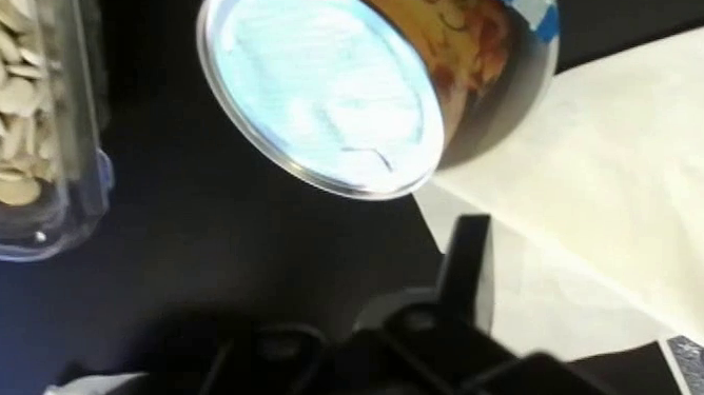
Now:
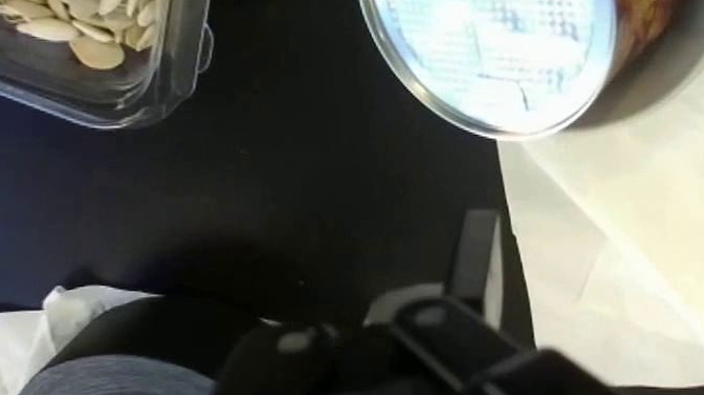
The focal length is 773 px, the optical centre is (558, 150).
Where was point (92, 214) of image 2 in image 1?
[63, 317]
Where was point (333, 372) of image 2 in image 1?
on the gripper
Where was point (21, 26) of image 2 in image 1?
out of view
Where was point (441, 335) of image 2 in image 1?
on the gripper
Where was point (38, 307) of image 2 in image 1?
out of view
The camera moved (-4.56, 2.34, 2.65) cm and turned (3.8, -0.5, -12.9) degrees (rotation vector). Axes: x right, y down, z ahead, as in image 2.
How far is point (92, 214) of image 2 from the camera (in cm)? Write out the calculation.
Same point in image 1: (63, 317)
Lens distortion: small
With the camera's turn undone = (63, 317) rotated by (-3.8, 0.5, 12.9) degrees = (36, 254)
Parallax in x = 36 − 92 = -56 px
Pixels from centre = 36 − 558 = -522 px
Depth = (focal length × move right − pixels from centre × move ahead) / parallax = (773 × (-4.56) − (-522) × 2.65) / (-56) = (-3524.88 − (-1383.3)) / (-56) = -2141.58 / (-56) = 38.2 cm
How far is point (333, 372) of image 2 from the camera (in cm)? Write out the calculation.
Same point in image 1: it moves with the camera, so can't triangulate
Depth by eye ≈ 10.4 cm
